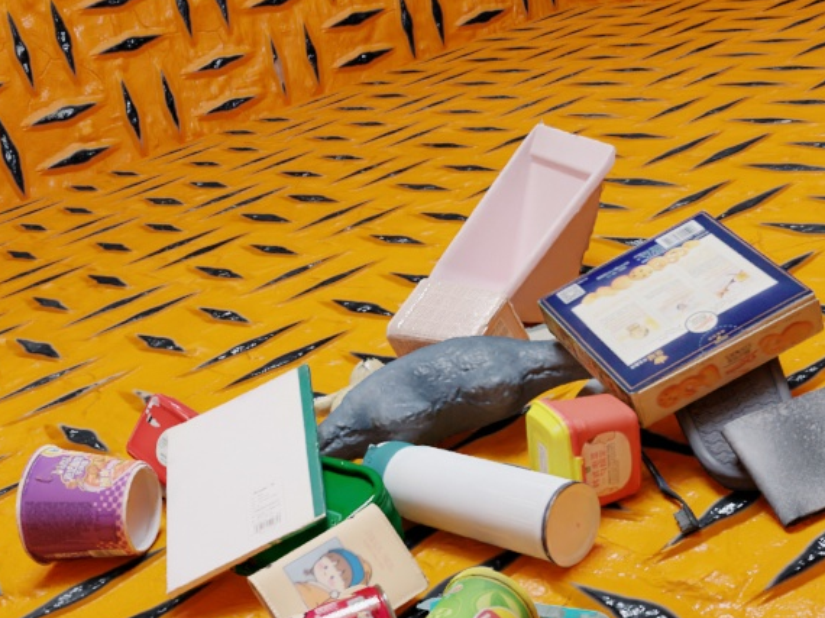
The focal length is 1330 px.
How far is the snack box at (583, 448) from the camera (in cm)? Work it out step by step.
Edge pixels: (527, 450), (641, 450)
True span ~ 9.4 cm
Apparent span = 641 - 527 = 114 px
Distance from the camera = focal length * true span / apparent span = 1330 * 9.4 / 114 = 109.7 cm
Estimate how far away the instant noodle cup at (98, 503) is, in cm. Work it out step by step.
Edge pixels: (16, 503), (162, 503)
True span ~ 13.3 cm
Apparent span = 162 - 16 = 146 px
Distance from the camera = focal length * true span / apparent span = 1330 * 13.3 / 146 = 121.2 cm
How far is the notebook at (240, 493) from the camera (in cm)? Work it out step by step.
Edge pixels: (305, 366), (171, 593)
True span ~ 22.5 cm
Apparent span = sqrt((305 - 171)**2 + (593 - 366)**2) = 264 px
Distance from the camera = focal length * true span / apparent span = 1330 * 22.5 / 264 = 113.4 cm
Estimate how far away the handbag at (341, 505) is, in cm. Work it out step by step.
Edge pixels: (235, 568), (401, 521)
True span ~ 14.2 cm
Apparent span = sqrt((401 - 235)**2 + (568 - 521)**2) = 173 px
Distance from the camera = focal length * true span / apparent span = 1330 * 14.2 / 173 = 109.2 cm
